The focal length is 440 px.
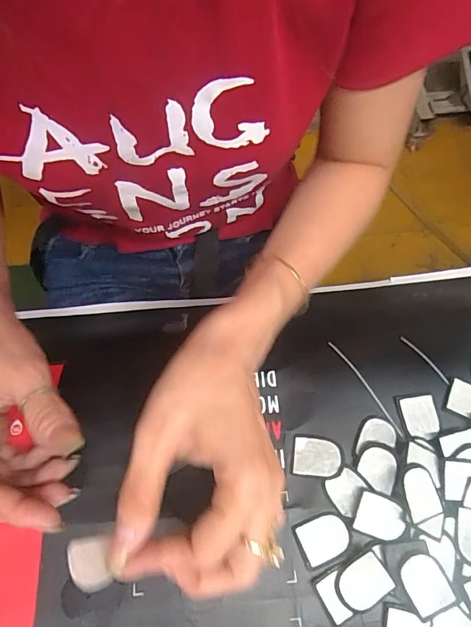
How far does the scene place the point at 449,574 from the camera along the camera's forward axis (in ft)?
0.867

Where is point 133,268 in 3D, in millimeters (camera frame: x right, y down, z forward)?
(-103, -45, 441)

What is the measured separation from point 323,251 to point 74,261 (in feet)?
0.885

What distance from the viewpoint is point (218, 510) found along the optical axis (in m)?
0.195

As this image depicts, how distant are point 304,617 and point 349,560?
4.2 cm

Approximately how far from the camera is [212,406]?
21.4 centimetres

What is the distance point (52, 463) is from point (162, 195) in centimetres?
19.3

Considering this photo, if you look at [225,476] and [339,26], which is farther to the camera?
[339,26]

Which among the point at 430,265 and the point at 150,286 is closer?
the point at 150,286

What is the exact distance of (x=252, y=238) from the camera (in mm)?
454

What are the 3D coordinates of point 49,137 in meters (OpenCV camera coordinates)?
(-0.107, -0.101, 0.250)

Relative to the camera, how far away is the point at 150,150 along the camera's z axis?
0.273 meters

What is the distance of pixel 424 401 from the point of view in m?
0.311

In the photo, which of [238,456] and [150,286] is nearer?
[238,456]

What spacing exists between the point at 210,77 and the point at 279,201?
20.3cm

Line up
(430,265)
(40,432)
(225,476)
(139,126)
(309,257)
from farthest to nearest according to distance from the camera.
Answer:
(430,265) > (309,257) > (139,126) > (40,432) > (225,476)

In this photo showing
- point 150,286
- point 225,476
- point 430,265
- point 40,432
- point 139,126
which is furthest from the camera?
point 430,265

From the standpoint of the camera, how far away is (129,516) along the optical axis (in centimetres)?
20.0

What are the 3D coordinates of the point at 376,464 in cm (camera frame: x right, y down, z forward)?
(9.3, 10.0, 28.9)

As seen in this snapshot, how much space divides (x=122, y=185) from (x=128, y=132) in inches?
1.92

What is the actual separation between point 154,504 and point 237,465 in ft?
0.141

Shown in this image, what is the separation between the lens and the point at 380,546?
273 millimetres

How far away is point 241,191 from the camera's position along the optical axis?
342 mm
